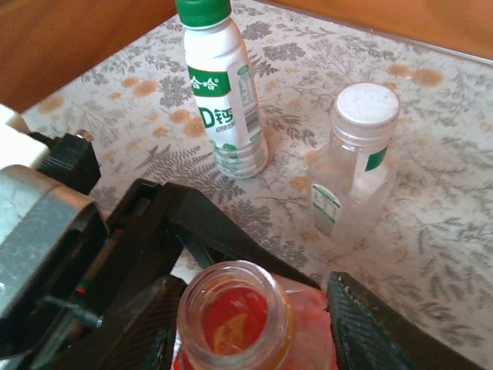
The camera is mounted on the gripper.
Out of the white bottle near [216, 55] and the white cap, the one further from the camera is the white bottle.
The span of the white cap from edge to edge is 36 mm.
